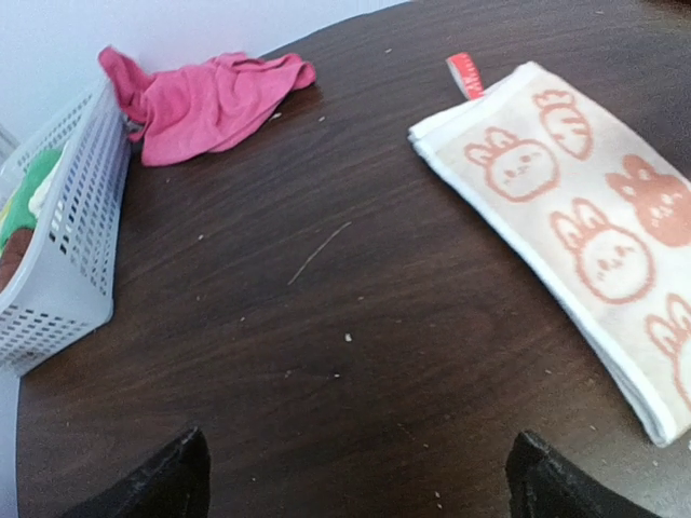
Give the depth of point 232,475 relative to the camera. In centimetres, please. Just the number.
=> 17.2
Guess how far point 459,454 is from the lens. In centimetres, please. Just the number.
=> 15.0
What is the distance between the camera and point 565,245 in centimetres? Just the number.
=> 17.4
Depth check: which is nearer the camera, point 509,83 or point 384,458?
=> point 384,458
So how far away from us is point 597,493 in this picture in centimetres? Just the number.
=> 5.5
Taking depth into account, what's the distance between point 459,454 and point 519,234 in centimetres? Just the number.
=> 11.8
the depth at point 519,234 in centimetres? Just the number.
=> 18.4
